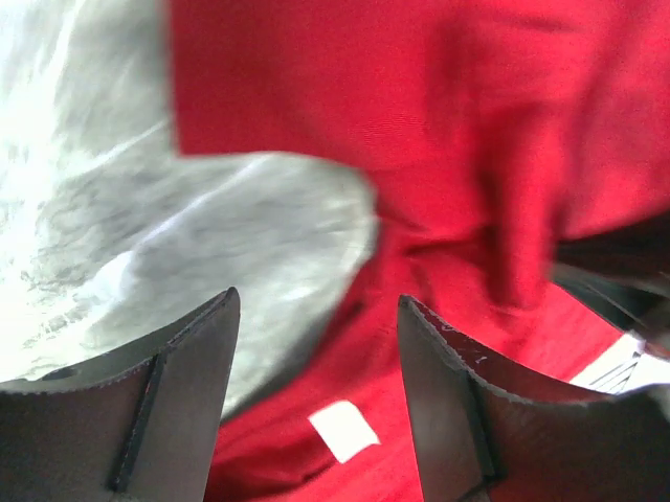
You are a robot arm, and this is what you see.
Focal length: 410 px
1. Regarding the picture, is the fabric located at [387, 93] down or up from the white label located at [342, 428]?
up
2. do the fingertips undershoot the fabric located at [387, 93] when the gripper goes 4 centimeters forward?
yep
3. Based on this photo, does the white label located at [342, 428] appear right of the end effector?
yep
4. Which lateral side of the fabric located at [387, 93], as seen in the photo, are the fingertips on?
left
